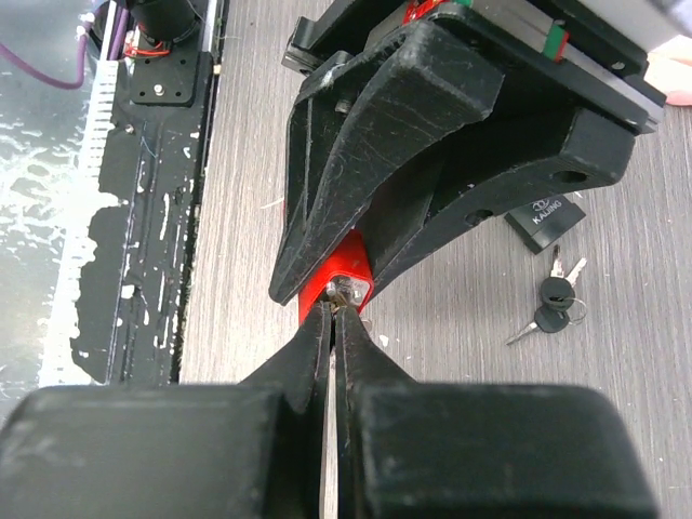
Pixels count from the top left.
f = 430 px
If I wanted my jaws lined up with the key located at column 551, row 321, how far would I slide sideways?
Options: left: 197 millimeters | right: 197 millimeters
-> right: 197 millimeters
